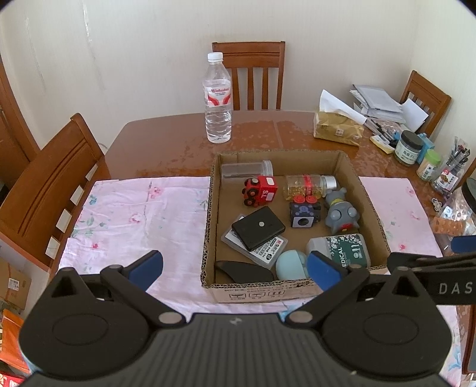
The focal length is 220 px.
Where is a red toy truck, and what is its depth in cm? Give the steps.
Position in the image: (260, 190)
Edge pixels: (243, 194), (277, 186)
Span in pixels = √((277 − 243)² + (194 − 186)²) = 35 px
Real span ≈ 5.6 cm
Distance = focal length × real span ÷ span in pixels = 220 × 5.6 ÷ 35 = 35.2 cm
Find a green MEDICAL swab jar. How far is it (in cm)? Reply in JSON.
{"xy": [342, 251], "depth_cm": 27.3}
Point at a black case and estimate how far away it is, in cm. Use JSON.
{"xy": [257, 228], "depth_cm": 32.4}
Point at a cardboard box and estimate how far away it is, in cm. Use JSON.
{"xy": [369, 205], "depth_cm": 30.3}
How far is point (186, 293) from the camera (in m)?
0.298
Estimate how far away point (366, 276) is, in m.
0.079
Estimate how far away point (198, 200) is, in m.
0.413
